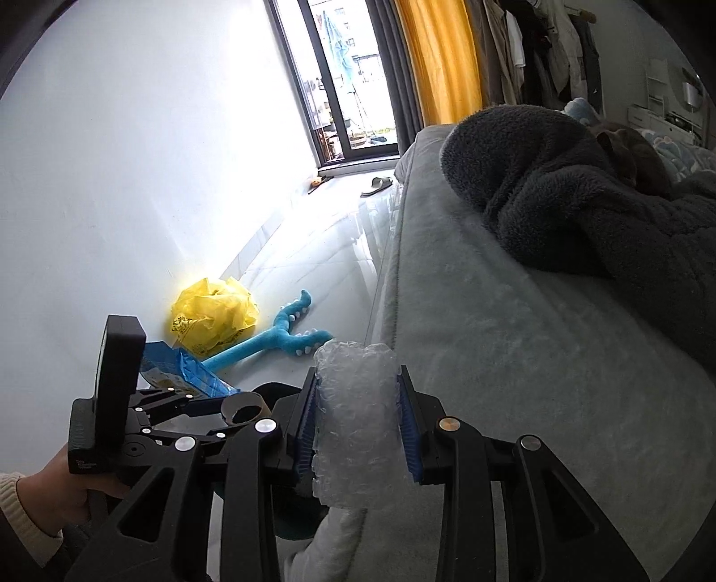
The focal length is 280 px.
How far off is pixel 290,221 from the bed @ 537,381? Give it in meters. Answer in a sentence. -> The estimated distance from pixel 290,221 to the bed @ 537,381 is 1.629 m.
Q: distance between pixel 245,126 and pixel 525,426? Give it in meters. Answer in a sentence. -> Measured in 3D, the distance from pixel 245,126 to pixel 525,426 is 1.692 m.
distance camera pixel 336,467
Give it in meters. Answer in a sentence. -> The camera sees pixel 336,467 at a depth of 0.094 m.
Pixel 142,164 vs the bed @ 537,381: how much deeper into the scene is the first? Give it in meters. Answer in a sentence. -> Pixel 142,164 is more remote from the camera than the bed @ 537,381 by 0.510 m.
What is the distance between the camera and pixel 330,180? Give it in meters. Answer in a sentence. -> Measured from the camera, pixel 330,180 is 2.004 m away.
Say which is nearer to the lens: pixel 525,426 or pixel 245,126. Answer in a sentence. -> In this photo, of pixel 525,426 and pixel 245,126, the one closer to the camera is pixel 525,426.
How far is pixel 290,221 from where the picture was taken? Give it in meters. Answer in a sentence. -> Pixel 290,221 is at a depth of 1.599 m.
